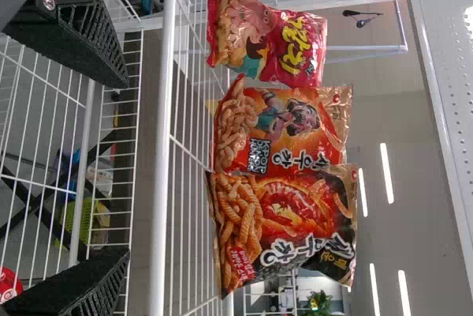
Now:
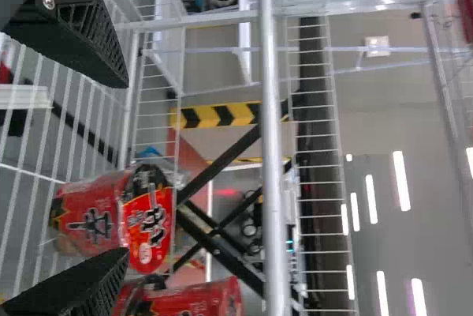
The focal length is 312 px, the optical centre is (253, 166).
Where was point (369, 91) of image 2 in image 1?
[354, 85]
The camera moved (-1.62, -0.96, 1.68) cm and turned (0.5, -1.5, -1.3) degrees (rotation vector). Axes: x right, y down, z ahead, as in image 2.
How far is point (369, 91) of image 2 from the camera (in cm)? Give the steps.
In image 1: (354, 85)
Lens distortion: small
With the camera's turn undone = (354, 85) rotated by (-0.5, 1.5, 1.3) degrees = (365, 90)
Disparity in x = 365 − 369 = -4 px, too small to triangulate
Estimated depth ≈ 160.0 cm
